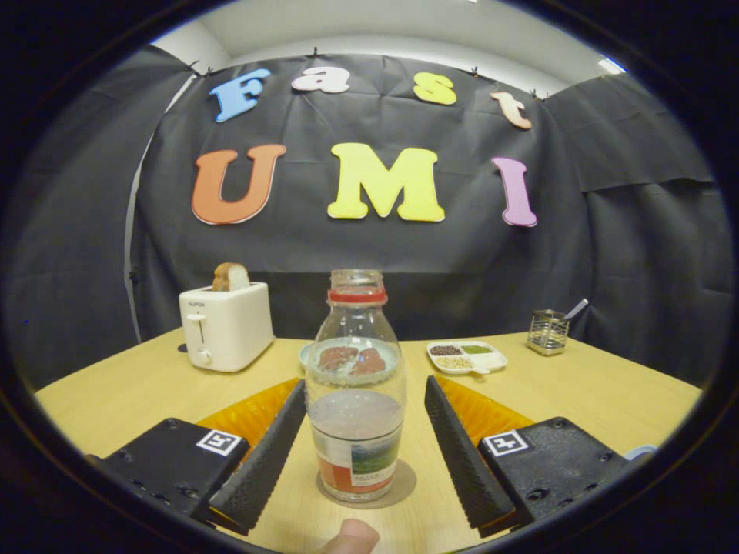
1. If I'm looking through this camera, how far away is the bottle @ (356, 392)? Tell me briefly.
The depth of the bottle @ (356, 392) is 10.7 cm.
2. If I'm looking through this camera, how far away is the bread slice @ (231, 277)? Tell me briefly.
The depth of the bread slice @ (231, 277) is 44.8 cm.
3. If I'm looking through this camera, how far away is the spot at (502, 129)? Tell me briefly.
The depth of the spot at (502, 129) is 74.7 cm.
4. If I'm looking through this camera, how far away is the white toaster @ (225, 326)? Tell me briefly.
The depth of the white toaster @ (225, 326) is 36.5 cm.
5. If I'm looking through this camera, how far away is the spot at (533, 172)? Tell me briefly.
The depth of the spot at (533, 172) is 75.1 cm.
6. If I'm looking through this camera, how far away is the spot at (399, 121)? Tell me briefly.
The depth of the spot at (399, 121) is 71.0 cm.
